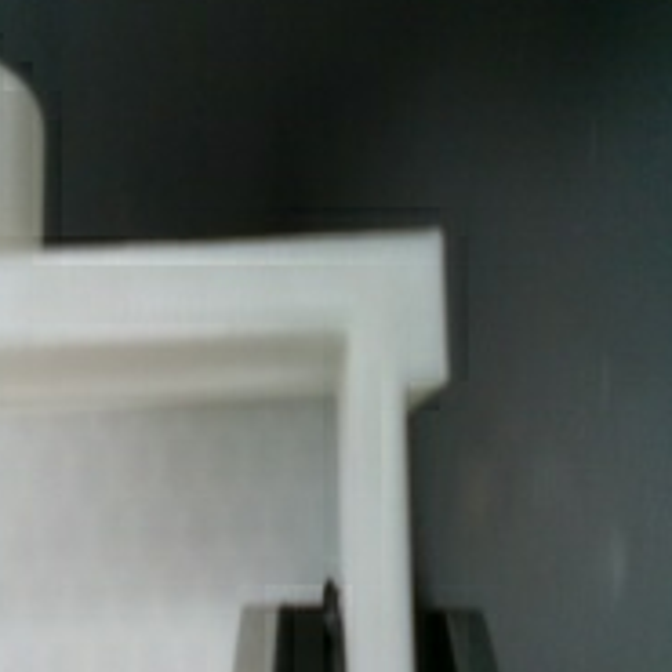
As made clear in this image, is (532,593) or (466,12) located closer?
(466,12)

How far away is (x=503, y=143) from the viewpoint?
11.9cm

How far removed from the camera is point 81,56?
0.401 feet

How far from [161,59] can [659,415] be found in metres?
0.116

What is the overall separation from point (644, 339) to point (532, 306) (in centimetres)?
2.4

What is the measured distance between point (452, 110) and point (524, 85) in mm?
14

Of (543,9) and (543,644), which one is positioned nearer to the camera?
(543,9)

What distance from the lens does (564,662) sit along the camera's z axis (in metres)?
0.140

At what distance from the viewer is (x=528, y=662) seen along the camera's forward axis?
0.461 feet

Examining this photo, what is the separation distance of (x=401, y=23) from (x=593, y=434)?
6.6cm

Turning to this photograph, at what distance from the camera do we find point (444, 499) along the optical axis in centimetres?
13.4

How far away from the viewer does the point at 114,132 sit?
12.4 cm

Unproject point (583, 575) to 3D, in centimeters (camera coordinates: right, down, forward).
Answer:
(5.8, 3.2, 13.5)

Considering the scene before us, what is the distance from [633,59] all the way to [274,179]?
0.241ft

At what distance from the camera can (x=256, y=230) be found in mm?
126

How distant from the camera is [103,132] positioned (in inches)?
4.91

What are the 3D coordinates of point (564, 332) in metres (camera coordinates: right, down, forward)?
(0.050, 0.000, 0.125)

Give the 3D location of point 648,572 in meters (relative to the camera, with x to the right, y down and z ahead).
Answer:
(0.072, 0.031, 0.134)

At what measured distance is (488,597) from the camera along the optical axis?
0.138 m

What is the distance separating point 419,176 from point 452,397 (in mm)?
29

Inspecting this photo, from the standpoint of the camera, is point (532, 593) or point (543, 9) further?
point (532, 593)
